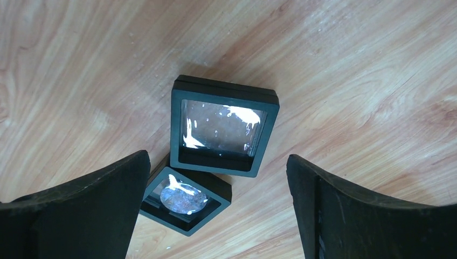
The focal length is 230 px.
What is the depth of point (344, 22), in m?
0.134
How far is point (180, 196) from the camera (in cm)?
21.4
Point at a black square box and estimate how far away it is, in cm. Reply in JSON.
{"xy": [239, 113], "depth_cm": 15.6}
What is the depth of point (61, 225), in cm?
7.1
